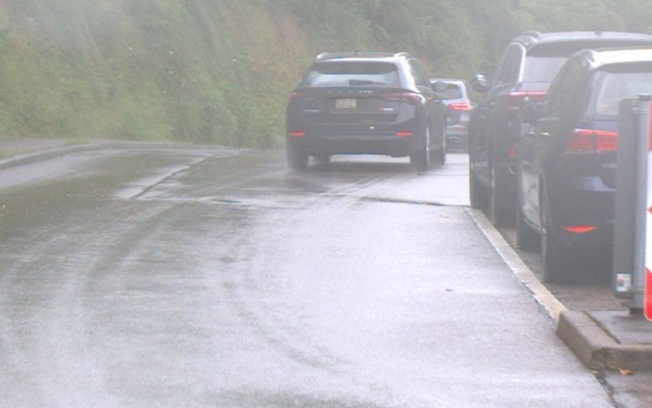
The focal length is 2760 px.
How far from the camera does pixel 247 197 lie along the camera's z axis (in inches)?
495

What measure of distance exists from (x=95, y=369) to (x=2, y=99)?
91.4 ft

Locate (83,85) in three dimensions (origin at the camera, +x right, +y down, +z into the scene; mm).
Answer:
(-4328, -2104, 49129)

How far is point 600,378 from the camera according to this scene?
12553 mm

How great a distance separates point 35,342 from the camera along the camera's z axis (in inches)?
550

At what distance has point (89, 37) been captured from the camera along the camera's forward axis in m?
51.7

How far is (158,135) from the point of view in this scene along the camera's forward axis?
55.5 meters

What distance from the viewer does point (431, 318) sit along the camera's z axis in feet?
41.3

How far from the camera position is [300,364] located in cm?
1276

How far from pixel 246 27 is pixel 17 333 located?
5583 centimetres

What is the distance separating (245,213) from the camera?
12.7 metres

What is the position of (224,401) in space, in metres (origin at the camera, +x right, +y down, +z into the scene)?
(-0.46, 0.89, 12.60)

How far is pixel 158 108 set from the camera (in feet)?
182

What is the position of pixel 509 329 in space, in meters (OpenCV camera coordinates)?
(0.84, 0.57, 12.62)
